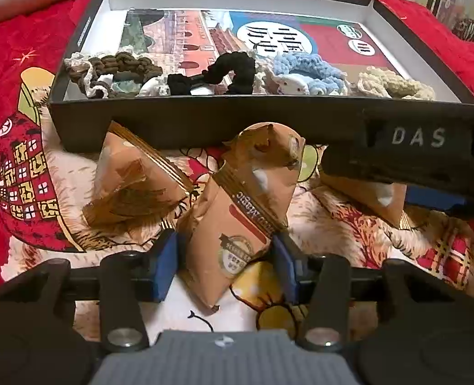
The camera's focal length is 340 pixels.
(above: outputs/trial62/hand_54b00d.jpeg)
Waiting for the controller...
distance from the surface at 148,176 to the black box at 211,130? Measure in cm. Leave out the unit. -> 6.0
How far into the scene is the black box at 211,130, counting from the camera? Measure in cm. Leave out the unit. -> 19.8
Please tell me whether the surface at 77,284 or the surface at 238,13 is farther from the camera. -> surface at 238,13
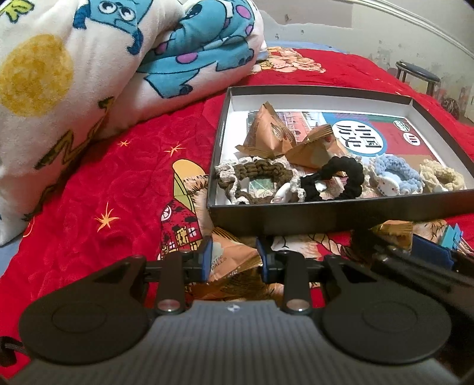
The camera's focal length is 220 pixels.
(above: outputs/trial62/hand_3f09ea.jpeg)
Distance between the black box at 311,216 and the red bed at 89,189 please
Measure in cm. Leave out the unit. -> 22.8
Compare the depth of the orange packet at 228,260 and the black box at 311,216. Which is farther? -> black box
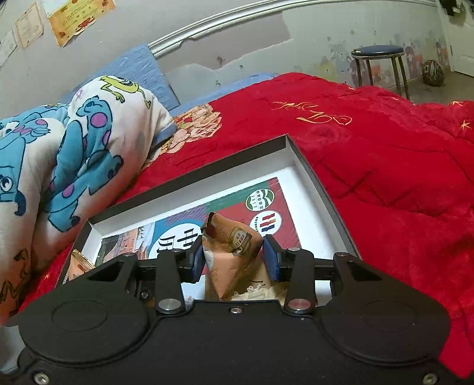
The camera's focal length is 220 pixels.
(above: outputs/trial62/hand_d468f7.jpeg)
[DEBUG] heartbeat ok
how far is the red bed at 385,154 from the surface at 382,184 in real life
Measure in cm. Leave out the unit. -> 4.7
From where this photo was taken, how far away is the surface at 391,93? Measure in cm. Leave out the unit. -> 32.0
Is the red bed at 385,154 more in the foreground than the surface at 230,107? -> Yep
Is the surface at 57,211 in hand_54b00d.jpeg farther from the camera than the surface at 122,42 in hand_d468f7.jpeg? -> Nope
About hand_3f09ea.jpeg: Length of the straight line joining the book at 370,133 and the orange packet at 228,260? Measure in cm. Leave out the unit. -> 25.7
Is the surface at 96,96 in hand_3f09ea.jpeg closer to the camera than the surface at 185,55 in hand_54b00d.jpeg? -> Yep
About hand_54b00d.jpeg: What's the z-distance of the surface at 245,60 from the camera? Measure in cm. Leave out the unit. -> 20.7
